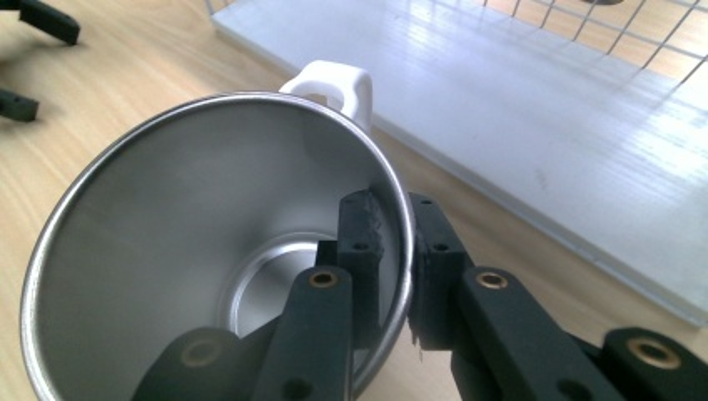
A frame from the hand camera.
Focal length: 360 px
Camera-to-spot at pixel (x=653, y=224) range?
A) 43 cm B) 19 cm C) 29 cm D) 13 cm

B

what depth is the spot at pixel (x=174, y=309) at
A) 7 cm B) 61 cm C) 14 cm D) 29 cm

C

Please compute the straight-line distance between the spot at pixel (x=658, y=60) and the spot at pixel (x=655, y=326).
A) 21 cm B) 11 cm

A

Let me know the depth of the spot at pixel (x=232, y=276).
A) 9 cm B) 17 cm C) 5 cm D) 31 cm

B

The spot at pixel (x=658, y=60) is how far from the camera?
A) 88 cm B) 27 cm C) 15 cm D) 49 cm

B

